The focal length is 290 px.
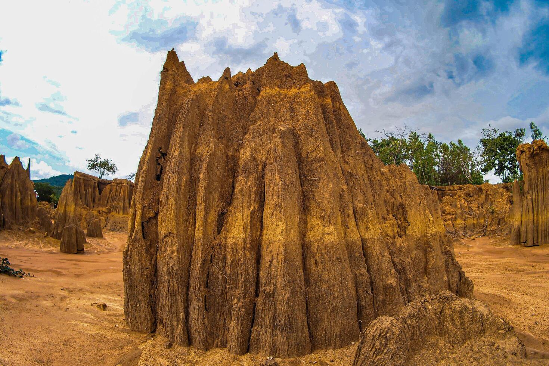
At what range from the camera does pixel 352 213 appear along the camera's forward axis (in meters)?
6.25

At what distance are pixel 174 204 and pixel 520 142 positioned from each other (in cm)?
4781

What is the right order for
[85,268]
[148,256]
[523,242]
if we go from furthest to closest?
[523,242], [85,268], [148,256]

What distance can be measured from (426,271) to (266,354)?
4.40 meters

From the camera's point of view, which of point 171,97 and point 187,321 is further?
point 171,97

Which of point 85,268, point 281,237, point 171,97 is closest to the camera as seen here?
point 281,237

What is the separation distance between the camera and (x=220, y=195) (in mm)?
6387

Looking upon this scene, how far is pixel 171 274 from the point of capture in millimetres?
5848

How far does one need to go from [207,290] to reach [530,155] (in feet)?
71.9

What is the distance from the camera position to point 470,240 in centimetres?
2434

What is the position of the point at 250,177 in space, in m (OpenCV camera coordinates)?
(-0.53, -0.13, 6.33)

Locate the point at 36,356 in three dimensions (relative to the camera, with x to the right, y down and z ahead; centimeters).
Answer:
(-448, 328, 552)

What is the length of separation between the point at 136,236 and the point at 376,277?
5.17 m

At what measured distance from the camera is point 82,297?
8797 millimetres

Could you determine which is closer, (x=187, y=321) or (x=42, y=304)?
(x=187, y=321)

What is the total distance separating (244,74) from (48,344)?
828 cm

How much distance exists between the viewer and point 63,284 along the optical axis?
1005cm

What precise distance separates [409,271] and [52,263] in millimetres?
15628

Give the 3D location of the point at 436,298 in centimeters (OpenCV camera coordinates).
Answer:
(257, 183, 465)

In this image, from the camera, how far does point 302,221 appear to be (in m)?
5.93

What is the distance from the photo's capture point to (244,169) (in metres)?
6.46

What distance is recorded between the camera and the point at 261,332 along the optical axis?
202 inches

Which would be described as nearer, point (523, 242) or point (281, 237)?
point (281, 237)
